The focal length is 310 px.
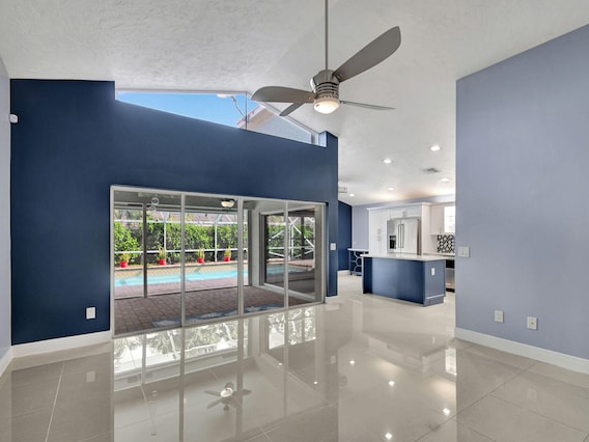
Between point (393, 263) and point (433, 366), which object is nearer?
point (433, 366)

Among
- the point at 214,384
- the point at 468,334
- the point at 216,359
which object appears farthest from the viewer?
the point at 468,334

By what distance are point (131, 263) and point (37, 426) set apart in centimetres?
298

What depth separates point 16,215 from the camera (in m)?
3.63

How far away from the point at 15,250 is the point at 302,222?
4407 millimetres

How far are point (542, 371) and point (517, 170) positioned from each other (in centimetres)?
216

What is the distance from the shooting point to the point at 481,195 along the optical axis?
3969 millimetres

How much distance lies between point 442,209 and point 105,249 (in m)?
8.28

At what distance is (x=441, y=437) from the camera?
2060 mm

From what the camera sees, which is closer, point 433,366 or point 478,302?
point 433,366

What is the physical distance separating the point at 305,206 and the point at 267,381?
384 centimetres

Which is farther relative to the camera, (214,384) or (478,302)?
(478,302)

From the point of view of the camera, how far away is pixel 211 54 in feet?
12.7

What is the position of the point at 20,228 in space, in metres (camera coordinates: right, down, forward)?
(-3.15, 0.09, 3.65)

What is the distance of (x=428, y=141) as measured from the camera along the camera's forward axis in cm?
605

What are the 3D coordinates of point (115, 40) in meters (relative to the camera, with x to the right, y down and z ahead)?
(-1.81, -1.82, 3.21)

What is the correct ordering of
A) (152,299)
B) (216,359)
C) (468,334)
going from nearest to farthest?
(216,359) < (468,334) < (152,299)

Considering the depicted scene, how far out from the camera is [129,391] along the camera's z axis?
275cm

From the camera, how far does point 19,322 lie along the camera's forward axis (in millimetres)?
3626

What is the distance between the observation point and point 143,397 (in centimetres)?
263

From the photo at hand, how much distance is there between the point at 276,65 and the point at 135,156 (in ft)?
7.87

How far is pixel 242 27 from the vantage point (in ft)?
11.2

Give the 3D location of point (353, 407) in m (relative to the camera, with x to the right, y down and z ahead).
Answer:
(0.46, 1.45, 2.44)
